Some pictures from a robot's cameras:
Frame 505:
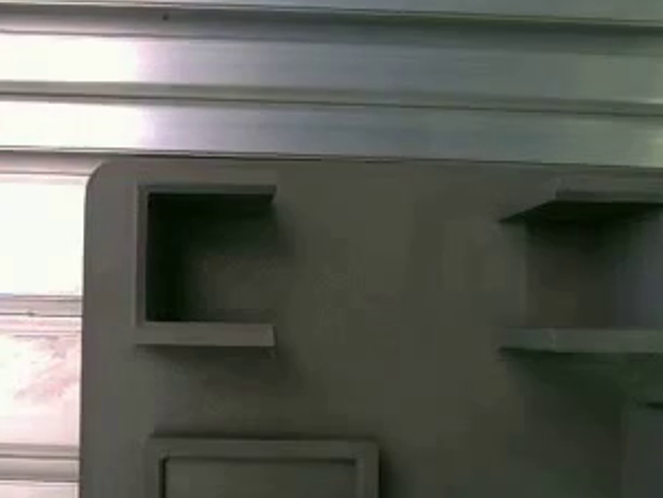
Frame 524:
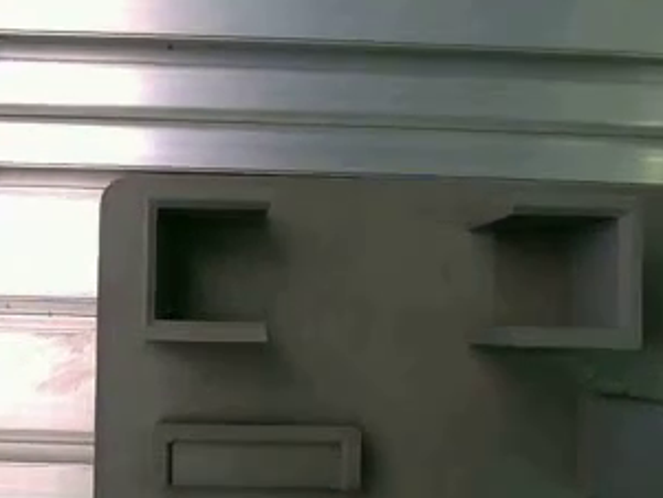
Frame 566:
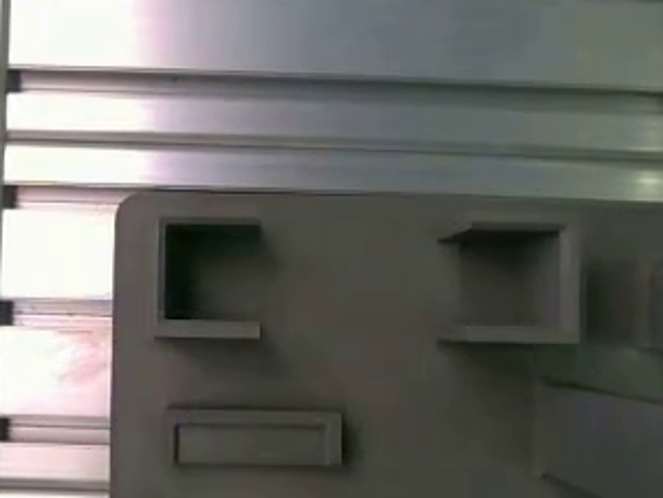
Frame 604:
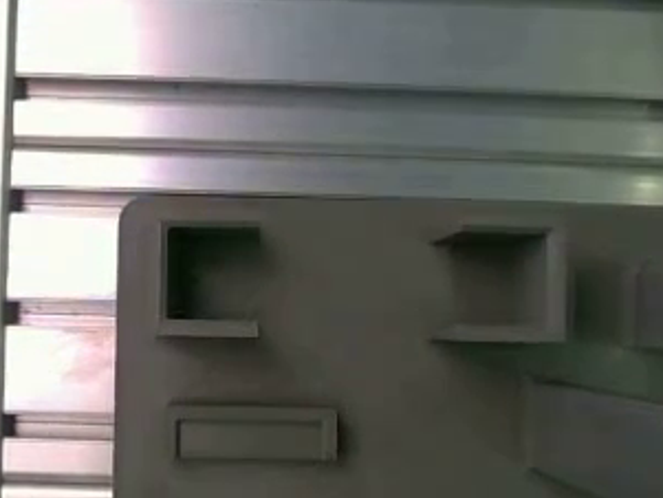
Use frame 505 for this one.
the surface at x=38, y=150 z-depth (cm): 22.9
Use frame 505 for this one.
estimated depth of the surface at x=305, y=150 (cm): 23.7
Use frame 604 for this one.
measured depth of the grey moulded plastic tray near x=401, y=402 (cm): 30.5
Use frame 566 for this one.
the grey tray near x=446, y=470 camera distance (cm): 29.4
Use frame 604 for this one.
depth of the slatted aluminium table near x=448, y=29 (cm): 32.3
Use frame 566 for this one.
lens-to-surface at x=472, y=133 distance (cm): 31.2
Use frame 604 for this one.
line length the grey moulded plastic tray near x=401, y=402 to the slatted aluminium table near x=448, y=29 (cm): 13.3
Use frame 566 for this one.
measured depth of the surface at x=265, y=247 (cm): 29.4
